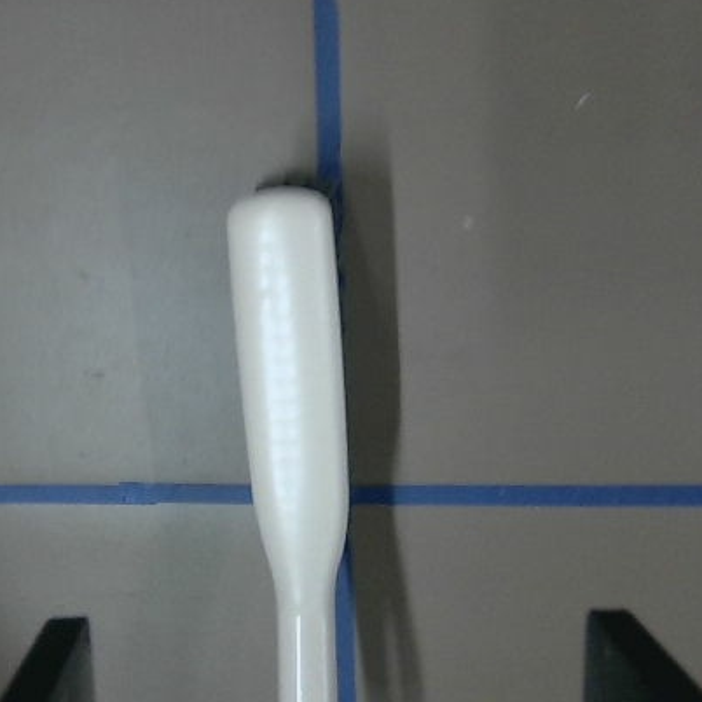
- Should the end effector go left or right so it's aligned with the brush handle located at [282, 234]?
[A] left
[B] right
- A
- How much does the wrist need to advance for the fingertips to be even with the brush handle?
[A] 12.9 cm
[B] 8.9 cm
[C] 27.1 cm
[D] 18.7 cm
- A
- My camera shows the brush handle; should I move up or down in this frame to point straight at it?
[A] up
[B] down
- A
